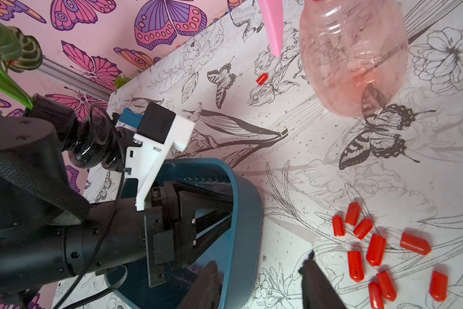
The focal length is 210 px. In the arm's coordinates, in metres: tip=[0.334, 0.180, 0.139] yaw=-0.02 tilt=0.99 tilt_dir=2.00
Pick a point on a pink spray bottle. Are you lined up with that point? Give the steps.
Pink spray bottle: pixel (353, 54)
Spot straight below the gripper: (336, 260)
Error right in the image ≈ 0.051 m
Error up in the image ≈ 0.132 m
Image right, in the arm's axes = (cos(yaw), sin(yaw)) = (cos(-0.02), sin(-0.02)) = (1.000, -0.020)
Image up, in the arm's axes = (-sin(yaw), cos(yaw)) = (0.020, 1.000)
Move = error right × image right + error up × image up = 0.051 × (1.000, -0.020) + 0.132 × (0.020, 1.000) = (0.054, 0.131) m
Target = tip + move = (0.334, 0.180) + (0.054, 0.131) = (0.388, 0.311) m
Length of the move = √(0.054² + 0.131²) = 0.142 m
Lined up (within 0.02 m)? 0.142 ≥ 0.02, so no
